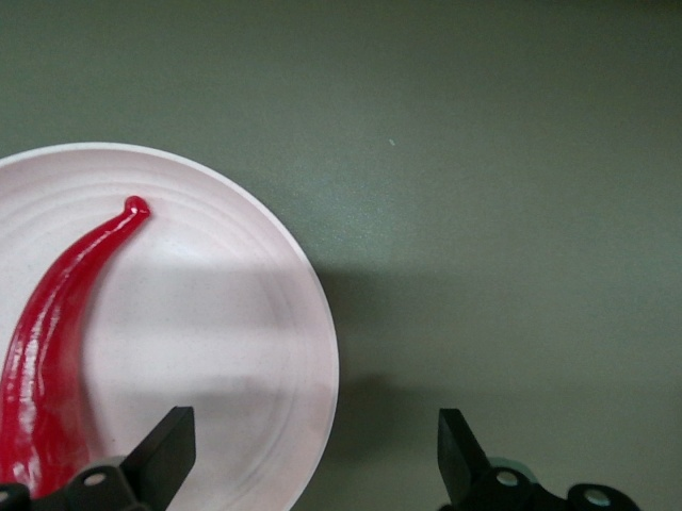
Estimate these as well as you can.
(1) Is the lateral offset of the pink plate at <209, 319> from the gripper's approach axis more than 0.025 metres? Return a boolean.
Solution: true
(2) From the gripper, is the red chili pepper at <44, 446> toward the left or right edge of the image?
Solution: left
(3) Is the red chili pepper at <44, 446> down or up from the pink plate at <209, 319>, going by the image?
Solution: down
